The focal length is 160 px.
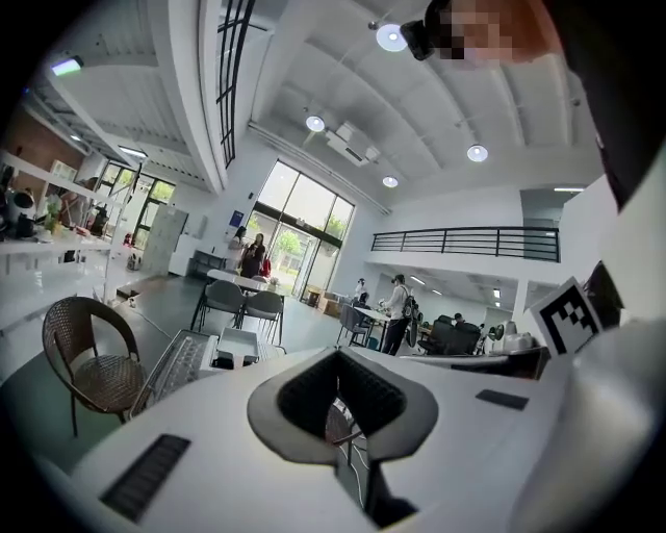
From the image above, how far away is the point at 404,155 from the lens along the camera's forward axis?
14.362 feet

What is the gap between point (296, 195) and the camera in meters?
5.086

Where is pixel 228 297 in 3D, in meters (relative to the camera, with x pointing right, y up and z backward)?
(-1.181, -0.320, -1.518)

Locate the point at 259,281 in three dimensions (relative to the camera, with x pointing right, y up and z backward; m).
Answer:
(-1.326, -0.235, -2.570)

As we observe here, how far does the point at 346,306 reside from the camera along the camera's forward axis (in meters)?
2.718

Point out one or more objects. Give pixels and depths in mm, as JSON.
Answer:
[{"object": "pan", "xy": [238, 343], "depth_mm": 606}]

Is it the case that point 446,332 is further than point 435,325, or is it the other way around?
point 435,325

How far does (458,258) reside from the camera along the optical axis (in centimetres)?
361.2

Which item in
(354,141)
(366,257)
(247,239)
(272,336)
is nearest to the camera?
(272,336)

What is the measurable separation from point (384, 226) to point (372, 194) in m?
1.403

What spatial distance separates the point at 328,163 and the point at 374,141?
5.687 ft

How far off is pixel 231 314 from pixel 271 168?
14.994 ft

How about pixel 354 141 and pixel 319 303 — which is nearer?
pixel 354 141

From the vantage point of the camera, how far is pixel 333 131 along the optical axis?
154.53 inches

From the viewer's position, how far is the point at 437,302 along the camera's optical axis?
6.319m

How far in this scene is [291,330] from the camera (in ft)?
9.147

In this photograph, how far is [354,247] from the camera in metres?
6.013

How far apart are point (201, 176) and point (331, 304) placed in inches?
218.16
